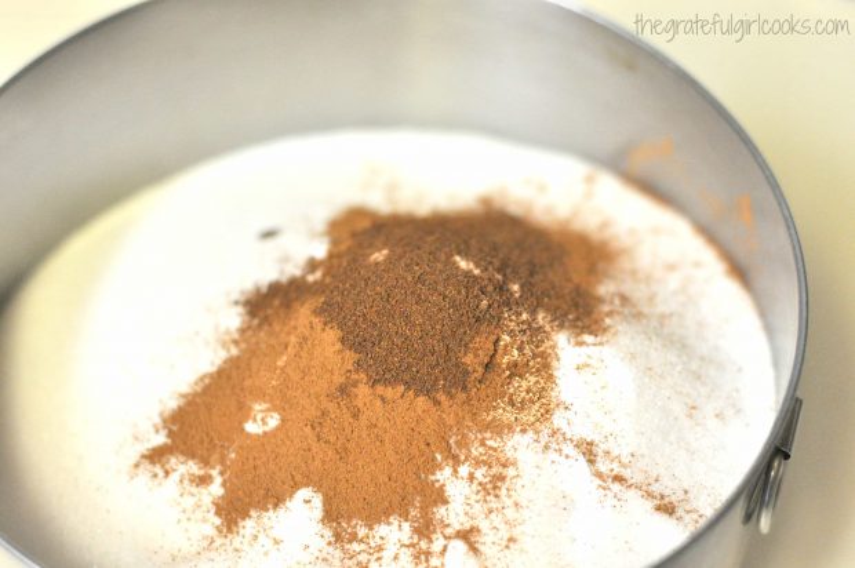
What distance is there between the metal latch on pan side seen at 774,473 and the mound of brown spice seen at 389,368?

Around 7.4 cm

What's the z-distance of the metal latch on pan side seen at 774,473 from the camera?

Around 29.1 cm

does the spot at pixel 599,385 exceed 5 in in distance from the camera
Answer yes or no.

Yes

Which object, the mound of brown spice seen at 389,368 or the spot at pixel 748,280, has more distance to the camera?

The spot at pixel 748,280

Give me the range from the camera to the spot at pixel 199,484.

Around 31.5 cm

